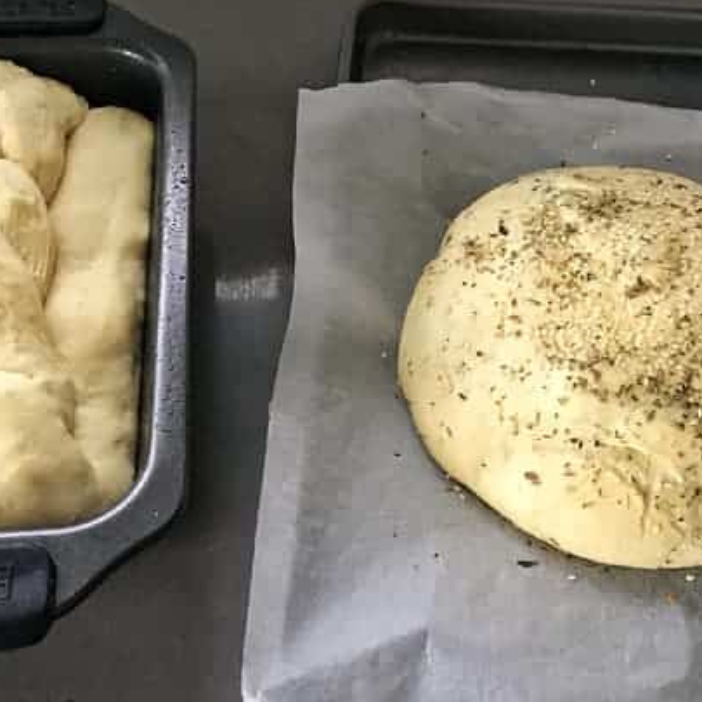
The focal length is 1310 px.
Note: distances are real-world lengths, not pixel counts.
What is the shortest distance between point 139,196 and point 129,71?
3.2 inches

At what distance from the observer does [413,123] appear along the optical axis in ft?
2.74

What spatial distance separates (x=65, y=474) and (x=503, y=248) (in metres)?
0.27

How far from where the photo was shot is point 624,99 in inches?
35.9

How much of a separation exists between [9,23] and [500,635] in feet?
1.45

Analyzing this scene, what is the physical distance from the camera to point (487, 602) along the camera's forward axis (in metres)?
0.64

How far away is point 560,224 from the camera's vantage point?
2.39 feet

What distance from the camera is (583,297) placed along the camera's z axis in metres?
0.69

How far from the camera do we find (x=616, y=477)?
0.64 meters

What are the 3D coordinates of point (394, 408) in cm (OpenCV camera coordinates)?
(2, 3, 72)

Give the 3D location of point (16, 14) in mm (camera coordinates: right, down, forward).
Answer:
(-193, -194, 764)

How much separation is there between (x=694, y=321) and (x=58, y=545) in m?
0.34

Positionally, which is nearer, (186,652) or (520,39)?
(186,652)

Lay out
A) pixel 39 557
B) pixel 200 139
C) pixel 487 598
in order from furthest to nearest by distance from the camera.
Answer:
pixel 200 139 > pixel 487 598 > pixel 39 557

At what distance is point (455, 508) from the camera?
0.68 metres

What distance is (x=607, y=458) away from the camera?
64 cm

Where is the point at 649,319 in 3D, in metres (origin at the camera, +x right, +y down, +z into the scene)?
(0.15, -0.02, 0.68)

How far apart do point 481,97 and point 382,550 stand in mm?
335

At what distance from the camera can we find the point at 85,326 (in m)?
0.67

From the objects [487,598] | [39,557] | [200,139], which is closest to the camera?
[39,557]

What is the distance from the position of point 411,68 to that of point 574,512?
0.41 metres
